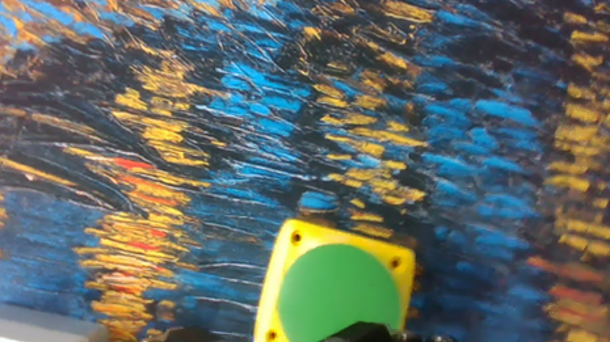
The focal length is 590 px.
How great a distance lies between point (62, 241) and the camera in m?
0.365

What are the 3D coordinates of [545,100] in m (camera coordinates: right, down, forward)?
(0.154, -0.045, 0.386)

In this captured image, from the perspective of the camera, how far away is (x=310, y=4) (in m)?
0.382

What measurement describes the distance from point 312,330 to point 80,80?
216 mm

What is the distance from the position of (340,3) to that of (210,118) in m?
0.112

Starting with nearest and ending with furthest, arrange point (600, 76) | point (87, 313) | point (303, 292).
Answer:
1. point (303, 292)
2. point (87, 313)
3. point (600, 76)

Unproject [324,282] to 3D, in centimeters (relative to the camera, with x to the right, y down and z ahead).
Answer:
(1.0, 5.4, 28.9)

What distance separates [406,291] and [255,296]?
4.12 inches

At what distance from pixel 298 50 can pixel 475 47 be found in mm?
114

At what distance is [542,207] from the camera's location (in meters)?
0.381

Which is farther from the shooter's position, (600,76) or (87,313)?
(600,76)

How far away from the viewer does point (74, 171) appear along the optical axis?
368mm

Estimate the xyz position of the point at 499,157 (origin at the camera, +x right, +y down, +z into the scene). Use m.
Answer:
(0.123, -0.008, 0.382)

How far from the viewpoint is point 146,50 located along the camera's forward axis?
0.375 m

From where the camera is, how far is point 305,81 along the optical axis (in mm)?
379

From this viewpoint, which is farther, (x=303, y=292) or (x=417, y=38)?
(x=417, y=38)

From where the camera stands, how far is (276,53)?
0.379 meters

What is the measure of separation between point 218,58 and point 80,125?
96mm

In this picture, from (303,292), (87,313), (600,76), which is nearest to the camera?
(303,292)

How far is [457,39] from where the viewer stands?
0.385m

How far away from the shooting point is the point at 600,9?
391 mm

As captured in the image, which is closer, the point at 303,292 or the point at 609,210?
the point at 303,292

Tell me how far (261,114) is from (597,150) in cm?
21.5
